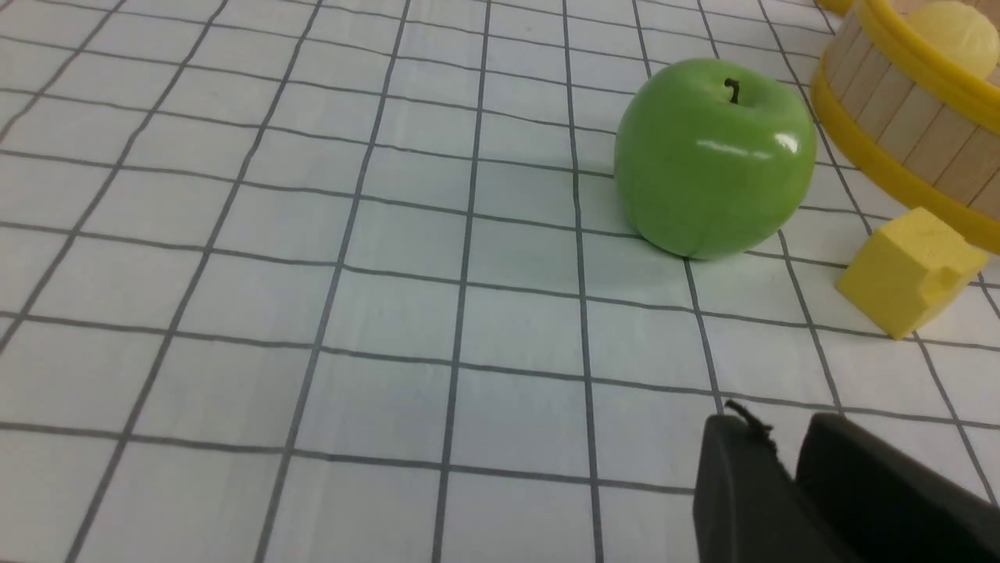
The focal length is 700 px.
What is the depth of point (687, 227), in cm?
28.6
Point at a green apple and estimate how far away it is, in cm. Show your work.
Pixel: (716, 135)
Opposite edges: (619, 125), (803, 197)
Size in pixels = √((803 − 619)² + (197 − 125)²) = 198 px
True size ≈ 7.7 cm
Depth = focal length × true size ÷ size in pixels = 700 × 7.7 ÷ 198 = 27.2 cm
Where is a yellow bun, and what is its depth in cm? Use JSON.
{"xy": [949, 24], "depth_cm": 38.0}
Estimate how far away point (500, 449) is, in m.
0.233
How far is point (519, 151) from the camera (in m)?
0.342
